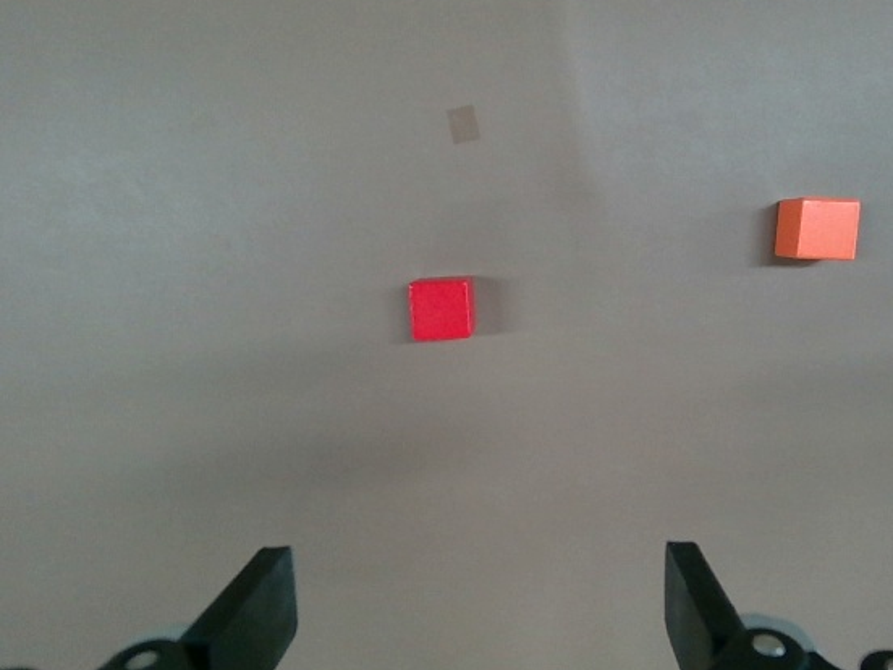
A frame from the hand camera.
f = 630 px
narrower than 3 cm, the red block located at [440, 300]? No
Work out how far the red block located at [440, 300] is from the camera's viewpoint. Somewhere near 0.516 m.
